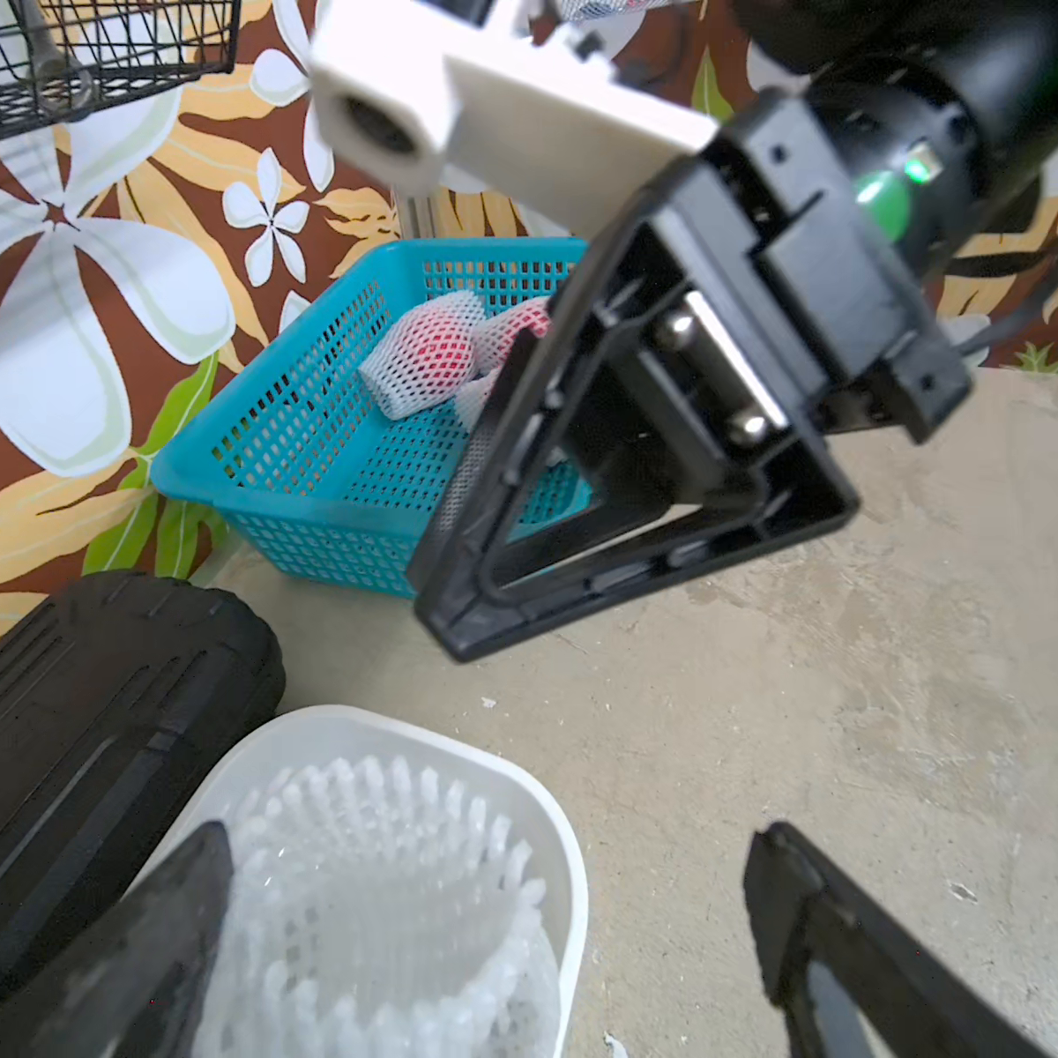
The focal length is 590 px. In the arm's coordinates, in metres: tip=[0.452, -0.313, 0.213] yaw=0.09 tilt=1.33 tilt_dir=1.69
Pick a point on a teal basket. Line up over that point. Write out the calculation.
Teal basket: pixel (324, 479)
Where the gripper would land: (549, 1044)
Gap right in the image ≈ -0.156 m
Gap up in the image ≈ 0.338 m
Image right, in the arm's axes = (cos(yaw), sin(yaw)) = (cos(0.09), sin(0.09)) = (0.996, 0.090)
Image up, in the arm's axes = (-sin(yaw), cos(yaw)) = (-0.090, 0.996)
Move = gap right · image right + gap up · image up = -0.156 · (0.996, 0.090) + 0.338 · (-0.090, 0.996) = (-0.186, 0.323) m
Target = tip + move = (0.452, -0.313) + (-0.186, 0.323) = (0.266, 0.010) m
Distance to move = √((-0.186)² + 0.323²) = 0.373 m
Lined up already (within 0.02 m)? 0.373 ≥ 0.02, so no
